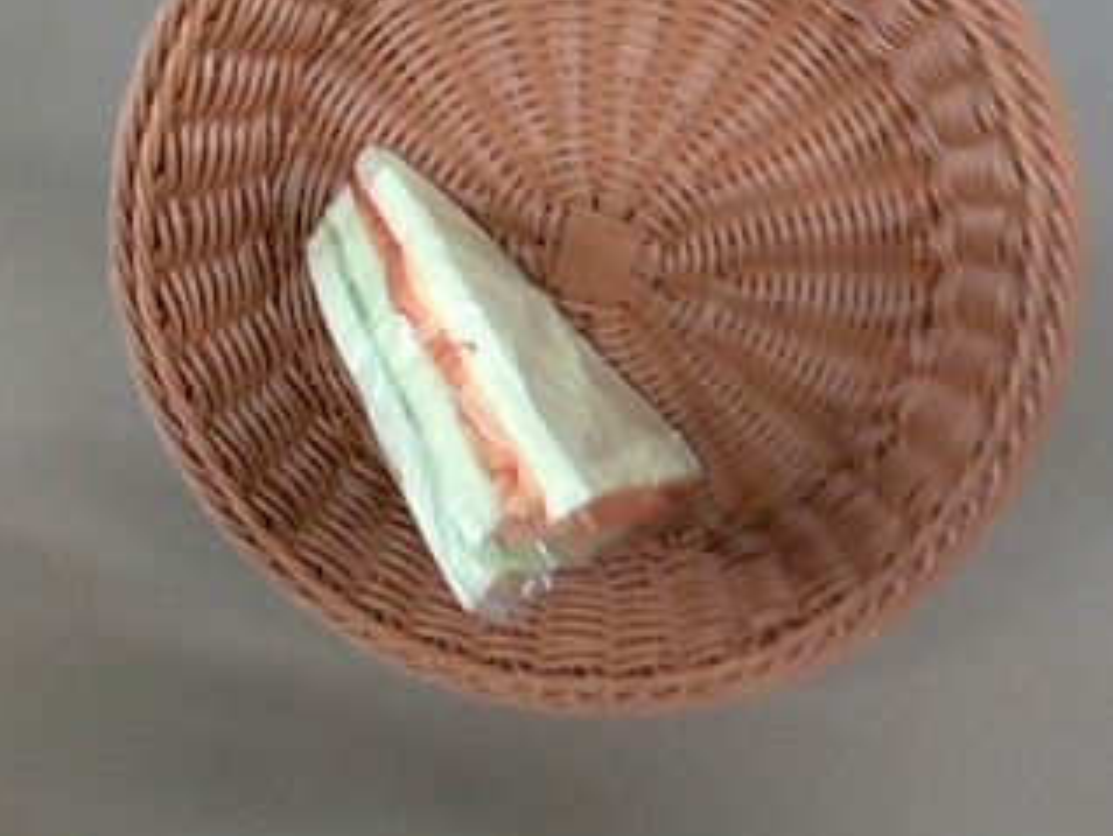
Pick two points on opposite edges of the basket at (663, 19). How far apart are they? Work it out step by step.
True span ≈ 29.1 cm
Edges: (113, 230), (1079, 230)
Span in pixels = 1079 − 113 = 966 px
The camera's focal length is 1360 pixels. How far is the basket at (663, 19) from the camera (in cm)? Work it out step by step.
Depth = focal length × true span / span in pixels = 1360 × 29.1 / 966 = 41.0 cm
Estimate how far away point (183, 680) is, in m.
0.522
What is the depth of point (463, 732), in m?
0.526
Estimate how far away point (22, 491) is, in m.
0.497
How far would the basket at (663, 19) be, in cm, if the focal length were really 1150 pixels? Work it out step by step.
Depth = focal length × true span / span in pixels = 1150 × 29.1 / 966 = 34.6 cm
